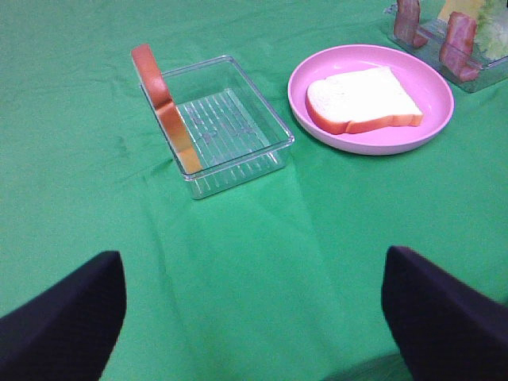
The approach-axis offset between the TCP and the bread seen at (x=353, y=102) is 0.406 metres.
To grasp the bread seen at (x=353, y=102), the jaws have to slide right.
